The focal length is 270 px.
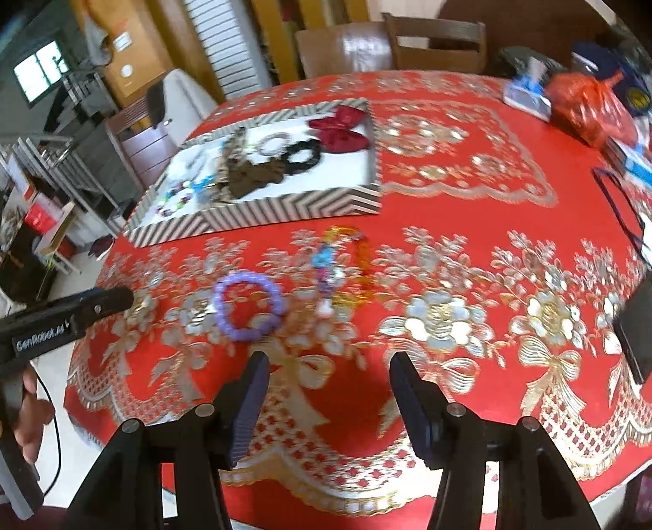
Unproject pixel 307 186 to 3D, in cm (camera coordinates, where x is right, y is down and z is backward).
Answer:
(-2.1, -8.9, -29.1)

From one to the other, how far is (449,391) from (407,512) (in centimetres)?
8.8

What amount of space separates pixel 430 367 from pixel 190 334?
200 mm

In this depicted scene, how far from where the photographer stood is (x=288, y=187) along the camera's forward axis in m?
0.30

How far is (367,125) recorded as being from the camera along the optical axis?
0.33m

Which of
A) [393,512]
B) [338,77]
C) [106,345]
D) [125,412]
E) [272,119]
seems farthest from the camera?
[338,77]

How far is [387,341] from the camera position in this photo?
0.18 metres

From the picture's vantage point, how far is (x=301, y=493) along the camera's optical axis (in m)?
0.13

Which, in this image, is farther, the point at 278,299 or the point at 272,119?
the point at 272,119

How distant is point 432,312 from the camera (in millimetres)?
183

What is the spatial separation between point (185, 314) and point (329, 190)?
0.17 m

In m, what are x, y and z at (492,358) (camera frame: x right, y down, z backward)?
(0.118, 0.063, -0.153)

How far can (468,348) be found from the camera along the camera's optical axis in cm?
16.1

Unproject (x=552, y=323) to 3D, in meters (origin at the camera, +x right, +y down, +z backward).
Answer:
(0.183, 0.041, -0.153)

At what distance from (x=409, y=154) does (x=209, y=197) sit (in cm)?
26.1

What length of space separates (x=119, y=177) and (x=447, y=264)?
8.740ft

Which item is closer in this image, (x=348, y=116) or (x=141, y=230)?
(x=141, y=230)

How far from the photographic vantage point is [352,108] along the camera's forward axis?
1.128 feet

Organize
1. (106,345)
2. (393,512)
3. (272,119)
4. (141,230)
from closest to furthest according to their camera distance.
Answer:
1. (393,512)
2. (106,345)
3. (141,230)
4. (272,119)

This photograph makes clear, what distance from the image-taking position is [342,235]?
0.24 metres

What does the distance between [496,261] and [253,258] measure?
222mm

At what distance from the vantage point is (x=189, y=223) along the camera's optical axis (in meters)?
0.26

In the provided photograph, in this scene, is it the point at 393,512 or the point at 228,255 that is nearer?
the point at 393,512
